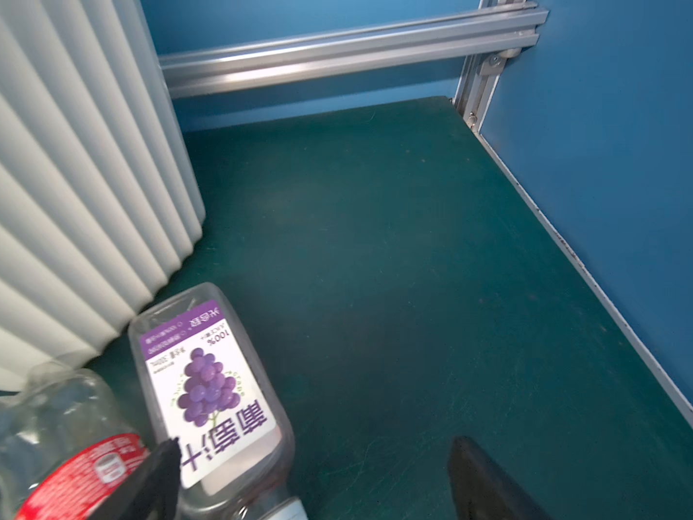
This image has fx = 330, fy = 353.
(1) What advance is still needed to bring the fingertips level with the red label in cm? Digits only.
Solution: 3.4
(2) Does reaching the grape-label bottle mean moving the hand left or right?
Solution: left
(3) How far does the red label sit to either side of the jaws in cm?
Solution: 10.8 to the left
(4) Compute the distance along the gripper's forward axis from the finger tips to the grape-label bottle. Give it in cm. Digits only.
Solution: 8.0
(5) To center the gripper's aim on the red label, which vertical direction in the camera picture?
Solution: down
